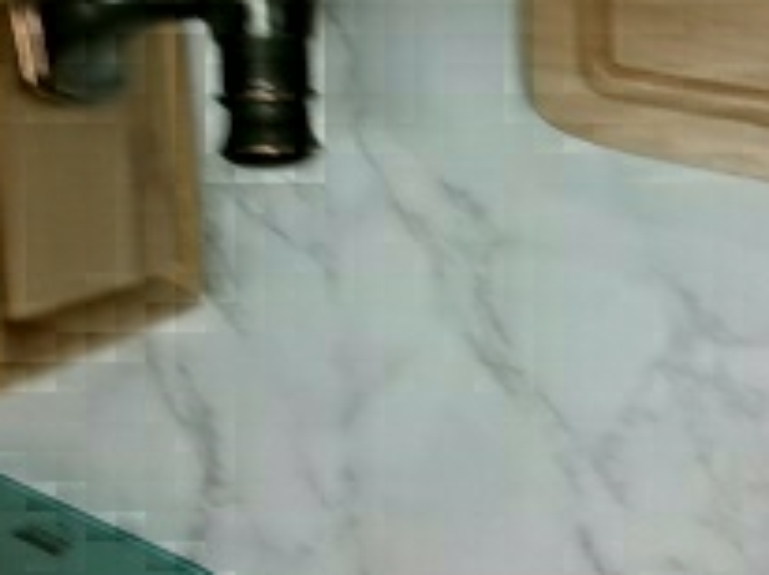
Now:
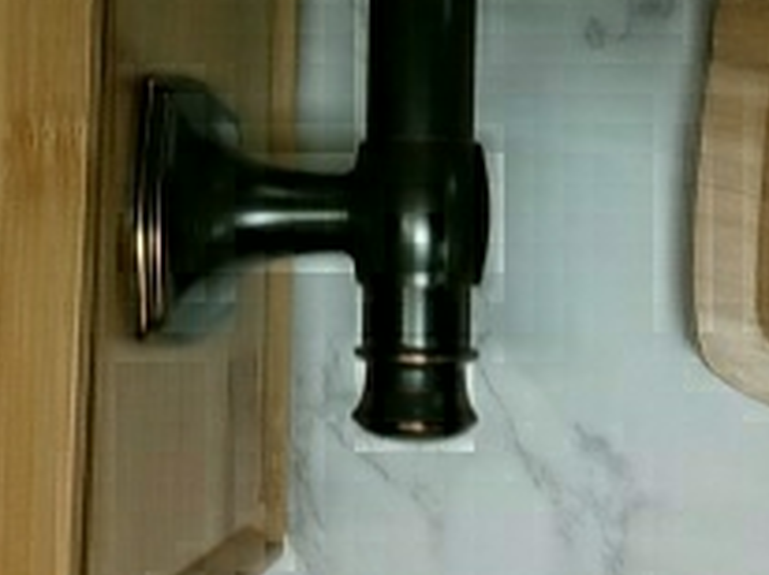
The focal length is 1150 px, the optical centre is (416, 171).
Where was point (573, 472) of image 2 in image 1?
[440, 221]
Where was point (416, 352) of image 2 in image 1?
[262, 90]
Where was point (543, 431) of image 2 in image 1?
[413, 189]
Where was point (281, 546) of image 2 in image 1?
[198, 298]
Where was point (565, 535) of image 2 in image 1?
[437, 275]
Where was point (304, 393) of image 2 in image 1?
[206, 172]
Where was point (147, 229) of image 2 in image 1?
[23, 4]
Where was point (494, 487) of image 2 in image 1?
[375, 240]
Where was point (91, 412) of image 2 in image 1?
out of view
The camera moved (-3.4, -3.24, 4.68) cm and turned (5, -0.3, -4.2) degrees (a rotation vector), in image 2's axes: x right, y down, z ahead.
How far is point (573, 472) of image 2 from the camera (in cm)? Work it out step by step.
In image 1: (440, 221)
Lens distortion: small
Without the rotation = (440, 221) rotated by (-5, 0.3, 4.2) degrees = (439, 324)
Disparity in y = 324 - 472 = -148 px
Pixels from centre = 324 - 171 = 153 px
Depth = (focal length * move down - pixels from centre * move ahead) / disparity = (1150 * (-3.24) - 153 * 4.68) / (-148) = (-3726 - 716.04) / (-148) = -4442.04 / (-148) = 30.0 cm
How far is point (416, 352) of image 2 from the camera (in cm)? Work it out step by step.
In image 1: (262, 90)
Lens distortion: small
Without the rotation = (262, 90) rotated by (-5, 0.3, 4.2) degrees = (271, 180)
Disparity in y = 180 - 352 = -172 px
Pixels from centre = 180 - 171 = 9 px
Depth = (focal length * move down - pixels from centre * move ahead) / disparity = (1150 * (-3.24) - 9 * 4.68) / (-172) = (-3726 - 42.12) / (-172) = -3768.12 / (-172) = 21.9 cm
